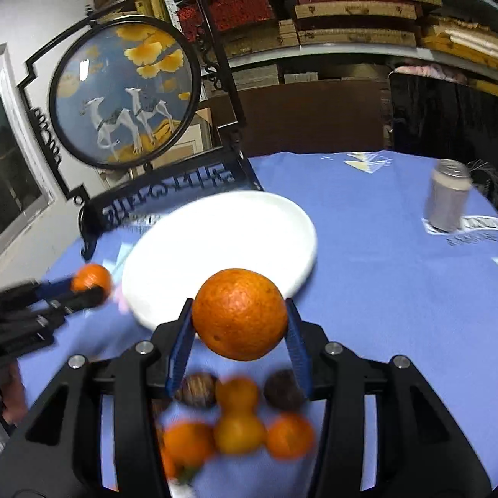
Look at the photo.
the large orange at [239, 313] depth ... 95 millimeters
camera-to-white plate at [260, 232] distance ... 331 millimeters
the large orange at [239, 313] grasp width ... 44 millimeters
